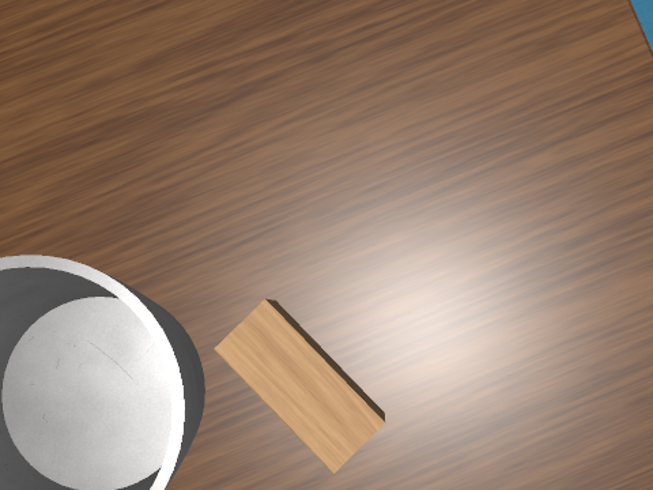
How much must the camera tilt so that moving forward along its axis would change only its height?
~5°
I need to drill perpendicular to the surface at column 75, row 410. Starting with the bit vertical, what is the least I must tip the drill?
~0°
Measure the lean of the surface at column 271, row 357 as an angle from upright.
~90°
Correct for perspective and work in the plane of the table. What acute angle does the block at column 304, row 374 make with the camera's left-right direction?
~46°
